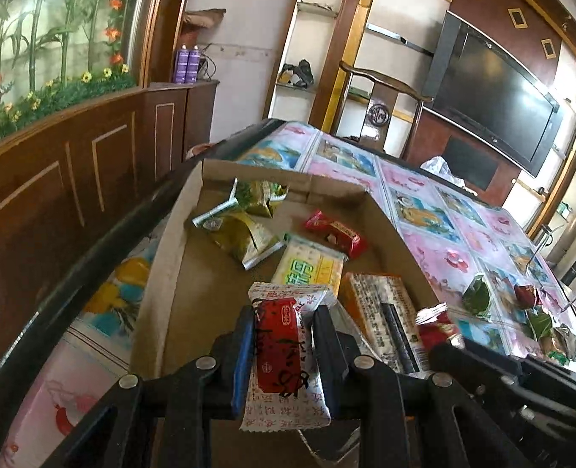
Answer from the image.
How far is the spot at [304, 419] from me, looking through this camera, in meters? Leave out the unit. 0.084
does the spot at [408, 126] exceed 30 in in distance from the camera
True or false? true
